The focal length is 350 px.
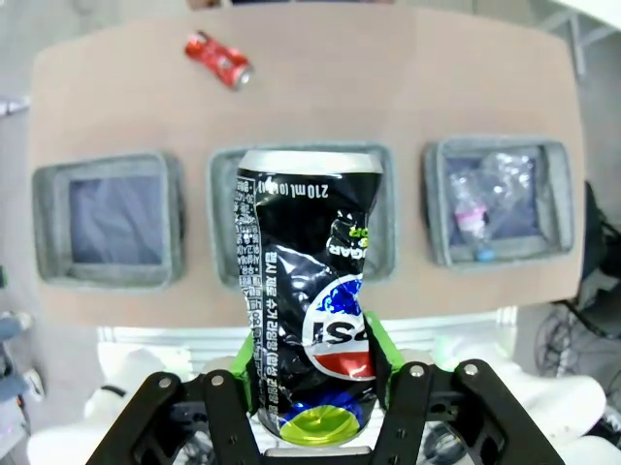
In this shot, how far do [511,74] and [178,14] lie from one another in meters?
0.668

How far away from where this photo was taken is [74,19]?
4.356 ft

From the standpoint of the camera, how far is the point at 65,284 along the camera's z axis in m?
0.540

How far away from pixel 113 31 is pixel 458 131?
2.303ft

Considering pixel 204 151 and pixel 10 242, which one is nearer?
pixel 204 151

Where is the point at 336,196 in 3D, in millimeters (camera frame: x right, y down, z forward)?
(8, -12, 97)

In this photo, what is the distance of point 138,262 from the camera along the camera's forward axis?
600mm

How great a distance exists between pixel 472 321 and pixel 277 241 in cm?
82.8

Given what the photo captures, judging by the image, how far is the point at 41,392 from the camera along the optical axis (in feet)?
5.131

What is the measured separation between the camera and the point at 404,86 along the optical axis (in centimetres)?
58.1

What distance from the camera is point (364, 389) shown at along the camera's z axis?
11.7 centimetres

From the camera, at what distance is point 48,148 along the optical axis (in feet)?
1.872

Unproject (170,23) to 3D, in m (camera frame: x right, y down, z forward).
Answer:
(-0.260, -0.413, 0.550)

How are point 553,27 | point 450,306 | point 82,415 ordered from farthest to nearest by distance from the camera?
point 82,415, point 553,27, point 450,306

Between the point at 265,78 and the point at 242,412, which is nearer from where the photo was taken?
the point at 242,412

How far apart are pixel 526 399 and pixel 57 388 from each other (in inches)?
89.11

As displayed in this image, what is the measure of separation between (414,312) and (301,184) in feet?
1.944

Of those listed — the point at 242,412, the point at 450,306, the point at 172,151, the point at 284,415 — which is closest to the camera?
the point at 242,412

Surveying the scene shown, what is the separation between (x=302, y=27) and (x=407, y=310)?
553 millimetres

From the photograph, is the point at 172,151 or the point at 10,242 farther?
the point at 10,242

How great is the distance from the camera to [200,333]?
773 mm

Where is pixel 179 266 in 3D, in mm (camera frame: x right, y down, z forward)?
(-214, 42, 567)

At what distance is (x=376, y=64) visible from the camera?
0.574 m
